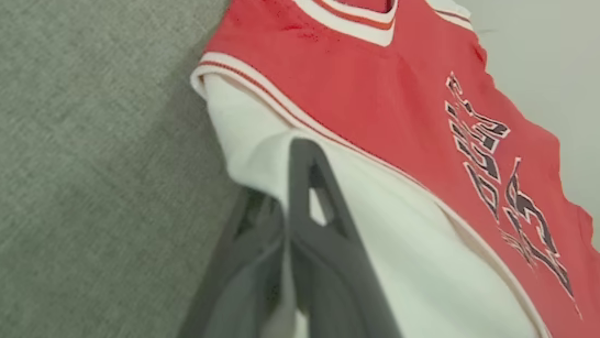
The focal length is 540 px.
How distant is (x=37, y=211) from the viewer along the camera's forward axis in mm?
130

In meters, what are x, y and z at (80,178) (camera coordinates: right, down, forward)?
(-0.059, 0.003, 0.140)

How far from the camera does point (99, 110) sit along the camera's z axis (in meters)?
0.149

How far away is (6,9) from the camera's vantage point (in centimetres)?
13.6

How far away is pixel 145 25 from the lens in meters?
0.169

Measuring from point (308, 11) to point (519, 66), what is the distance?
0.486m

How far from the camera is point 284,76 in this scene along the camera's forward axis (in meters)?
0.197

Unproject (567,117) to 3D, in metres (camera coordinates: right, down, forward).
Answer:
(0.333, -0.065, 0.670)

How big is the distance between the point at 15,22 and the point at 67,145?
0.036 meters

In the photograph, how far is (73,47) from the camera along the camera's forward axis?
0.148 metres

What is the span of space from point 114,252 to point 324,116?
0.312ft

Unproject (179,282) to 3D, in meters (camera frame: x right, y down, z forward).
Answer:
(-0.035, 0.032, 0.153)

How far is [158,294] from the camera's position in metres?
0.148

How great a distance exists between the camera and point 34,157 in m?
0.132

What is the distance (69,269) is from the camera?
5.20 inches
